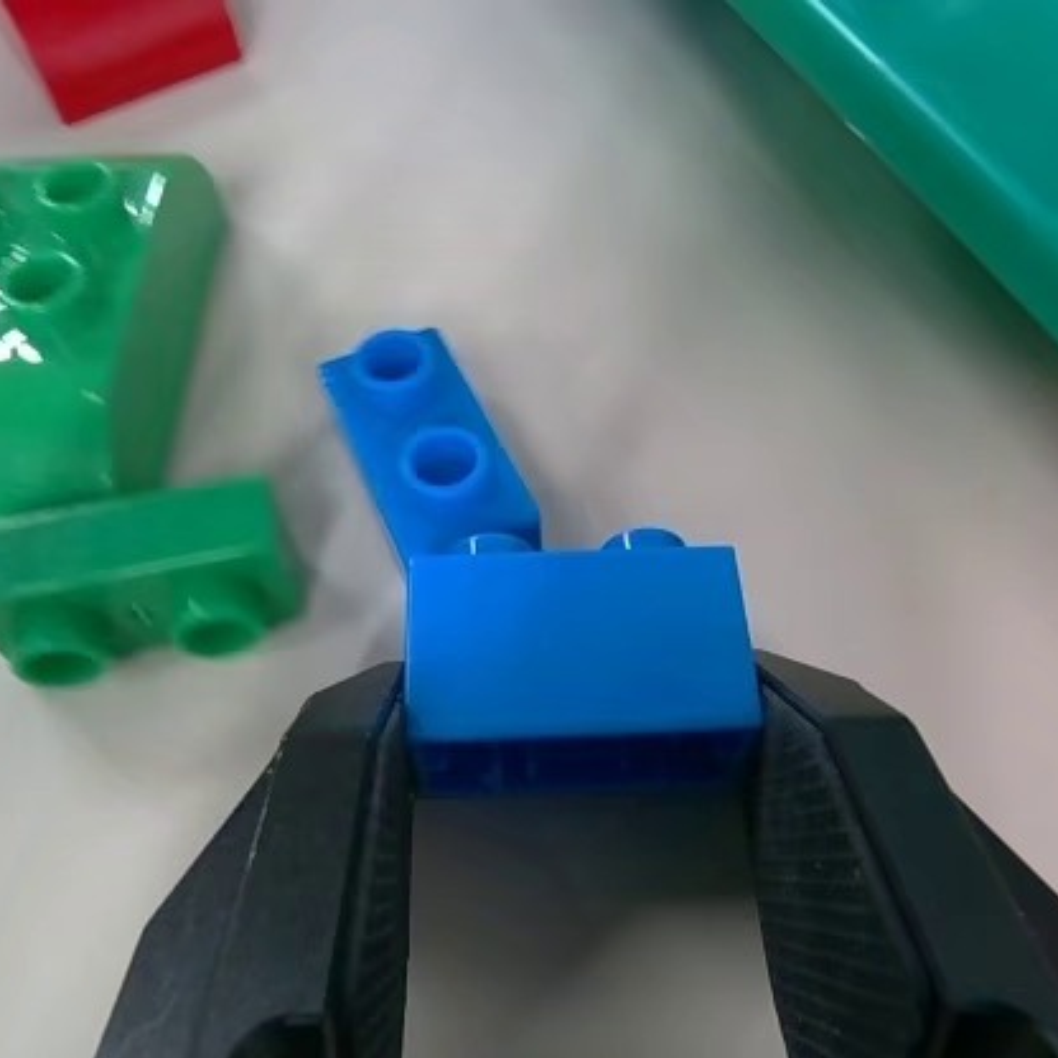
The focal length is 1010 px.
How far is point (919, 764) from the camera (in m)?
0.07
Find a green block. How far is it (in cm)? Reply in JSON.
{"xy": [11, 362], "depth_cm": 10.8}
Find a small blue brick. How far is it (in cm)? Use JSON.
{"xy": [433, 464], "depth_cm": 11.1}
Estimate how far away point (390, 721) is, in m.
0.08
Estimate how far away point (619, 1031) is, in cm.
9.2
